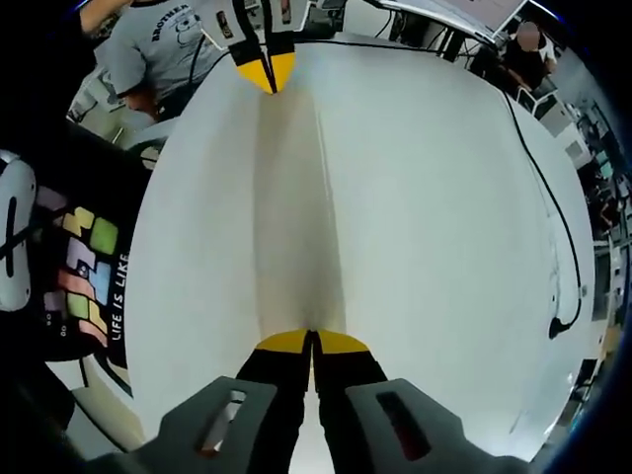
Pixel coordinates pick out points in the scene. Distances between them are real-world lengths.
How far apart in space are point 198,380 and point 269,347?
0.407 feet

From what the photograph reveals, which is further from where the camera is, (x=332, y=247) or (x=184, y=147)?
(x=184, y=147)

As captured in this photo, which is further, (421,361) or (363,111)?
(363,111)

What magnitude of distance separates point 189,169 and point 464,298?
29.9 centimetres

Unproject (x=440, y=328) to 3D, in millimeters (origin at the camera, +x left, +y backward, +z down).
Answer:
(-112, -144, 81)

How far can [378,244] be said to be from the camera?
162 mm

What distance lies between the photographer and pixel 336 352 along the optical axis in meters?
0.081

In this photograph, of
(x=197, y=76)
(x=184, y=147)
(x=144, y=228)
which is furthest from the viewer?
(x=197, y=76)

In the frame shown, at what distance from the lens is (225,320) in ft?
0.482

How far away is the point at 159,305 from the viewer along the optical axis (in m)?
0.147

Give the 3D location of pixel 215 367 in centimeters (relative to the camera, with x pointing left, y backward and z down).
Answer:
(8.2, -13.6, 11.2)

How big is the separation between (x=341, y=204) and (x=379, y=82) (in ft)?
0.650

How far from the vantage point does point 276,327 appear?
146 millimetres

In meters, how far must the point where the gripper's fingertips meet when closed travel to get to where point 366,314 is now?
0.037

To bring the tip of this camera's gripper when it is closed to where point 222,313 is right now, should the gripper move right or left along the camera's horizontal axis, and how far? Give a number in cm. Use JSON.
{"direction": "left", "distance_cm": 8.4}

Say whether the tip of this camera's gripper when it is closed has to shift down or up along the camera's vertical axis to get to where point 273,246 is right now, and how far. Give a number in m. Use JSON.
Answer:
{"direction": "up", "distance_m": 0.047}

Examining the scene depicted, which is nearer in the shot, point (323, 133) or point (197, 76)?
point (323, 133)

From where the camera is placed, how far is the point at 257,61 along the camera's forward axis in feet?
0.402

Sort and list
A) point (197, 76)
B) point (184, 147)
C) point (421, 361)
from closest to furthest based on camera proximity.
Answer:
point (421, 361)
point (184, 147)
point (197, 76)

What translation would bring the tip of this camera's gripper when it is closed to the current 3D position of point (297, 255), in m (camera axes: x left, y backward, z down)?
(0.023, -0.032, -0.040)

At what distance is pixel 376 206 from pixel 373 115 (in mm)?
114

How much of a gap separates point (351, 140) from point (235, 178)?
0.116 meters

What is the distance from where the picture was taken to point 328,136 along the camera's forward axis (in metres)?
0.188

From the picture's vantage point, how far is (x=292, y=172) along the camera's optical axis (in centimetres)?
17.7

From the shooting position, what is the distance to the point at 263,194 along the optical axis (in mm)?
172

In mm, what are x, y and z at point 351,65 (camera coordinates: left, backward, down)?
(-55, -225, -247)

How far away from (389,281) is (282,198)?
11.0 cm
